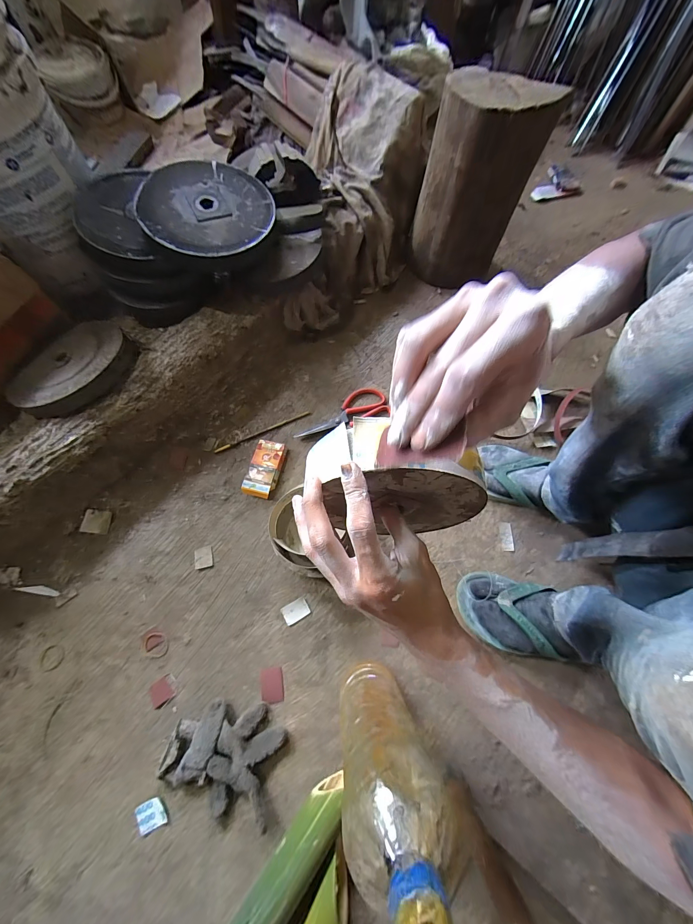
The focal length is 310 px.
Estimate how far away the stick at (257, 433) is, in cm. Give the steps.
Edge pixels: (213, 453), (311, 413)
Real size ~ 21.0 cm
Apparent size = sqrt((311 - 213)**2 + (453 - 413)**2) = 106 px
Distance from the camera = focal length * real size / apparent size = 310 * 21.0 / 106 = 61.4 cm
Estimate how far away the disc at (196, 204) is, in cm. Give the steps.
Edge pixels: (133, 209), (276, 209)
Real size ~ 24.6 cm
Apparent size = 276 - 133 = 143 px
Distance from the camera = focal length * real size / apparent size = 310 * 24.6 / 143 = 53.3 cm
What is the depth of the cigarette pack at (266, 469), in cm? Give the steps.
Edge pixels: (275, 441), (254, 497)
Real size ~ 11.0 cm
Apparent size = sqrt((275 - 254)**2 + (497 - 441)**2) = 60 px
Distance from the camera = focal length * real size / apparent size = 310 * 11.0 / 60 = 56.8 cm
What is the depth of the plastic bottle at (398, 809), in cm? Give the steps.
Edge pixels: (388, 669), (393, 923)
Real size ~ 24.1 cm
Apparent size = sqrt((393 - 388)**2 + (923 - 669)**2) = 254 px
Distance from the camera = focal length * real size / apparent size = 310 * 24.1 / 254 = 29.4 cm
